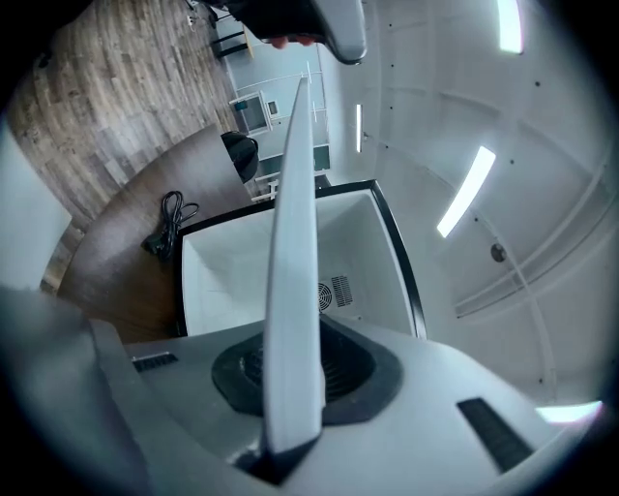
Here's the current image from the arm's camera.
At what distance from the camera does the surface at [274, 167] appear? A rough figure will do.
4.1 m
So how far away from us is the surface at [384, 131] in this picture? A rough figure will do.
2.9 m
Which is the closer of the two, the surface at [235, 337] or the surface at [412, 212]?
the surface at [235, 337]
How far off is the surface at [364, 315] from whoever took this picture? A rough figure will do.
0.4 m
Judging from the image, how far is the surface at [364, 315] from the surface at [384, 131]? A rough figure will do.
4.4 m
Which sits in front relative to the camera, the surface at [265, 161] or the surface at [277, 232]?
the surface at [277, 232]
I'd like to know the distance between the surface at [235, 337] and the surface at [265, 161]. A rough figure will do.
4.9 m
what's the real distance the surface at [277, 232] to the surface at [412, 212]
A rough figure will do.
3.8 m
